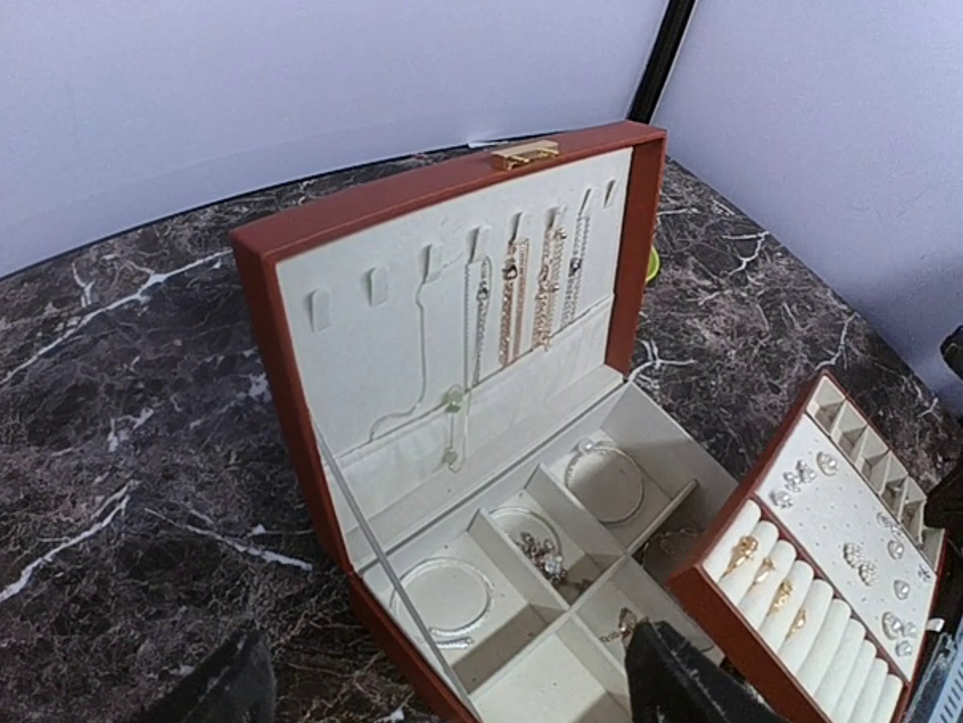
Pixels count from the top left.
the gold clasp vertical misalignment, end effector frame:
Up 8.3cm
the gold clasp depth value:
20.4cm
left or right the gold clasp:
Right
